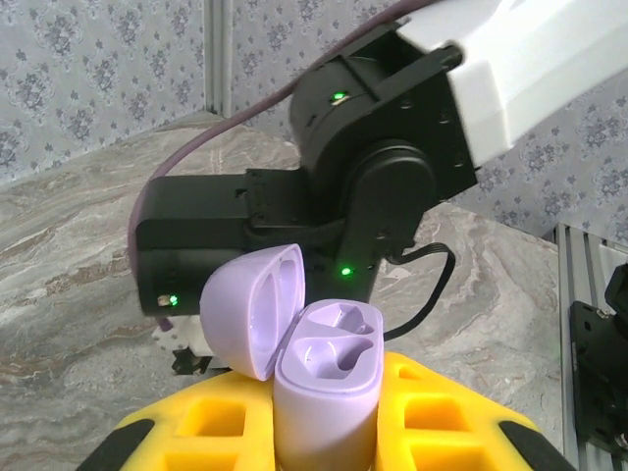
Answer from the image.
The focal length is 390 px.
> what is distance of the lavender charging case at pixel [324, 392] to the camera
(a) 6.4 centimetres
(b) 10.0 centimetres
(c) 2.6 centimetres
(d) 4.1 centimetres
(a) 6.4 centimetres
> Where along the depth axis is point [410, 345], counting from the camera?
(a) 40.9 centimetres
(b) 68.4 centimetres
(a) 40.9 centimetres
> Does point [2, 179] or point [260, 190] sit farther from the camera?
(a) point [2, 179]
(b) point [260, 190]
(a) point [2, 179]
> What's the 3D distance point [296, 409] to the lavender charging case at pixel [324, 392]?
0.6 centimetres
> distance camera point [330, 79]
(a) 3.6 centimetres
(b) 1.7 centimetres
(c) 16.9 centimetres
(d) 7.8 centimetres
(c) 16.9 centimetres
